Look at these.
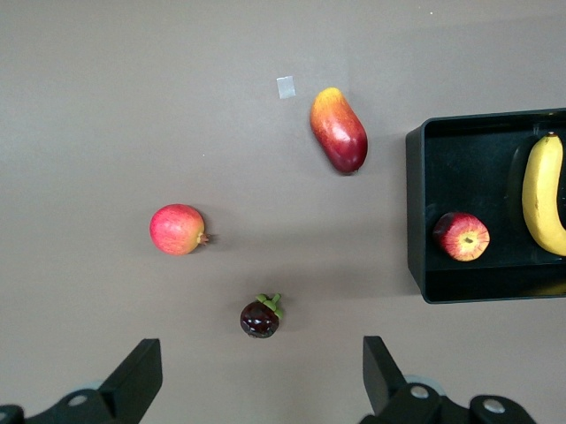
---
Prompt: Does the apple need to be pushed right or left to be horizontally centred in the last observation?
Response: Left.

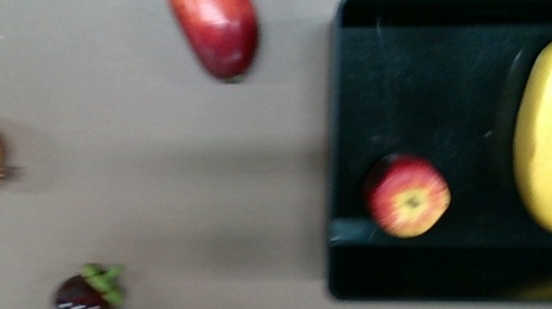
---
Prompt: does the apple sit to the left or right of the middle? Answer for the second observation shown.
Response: Right.

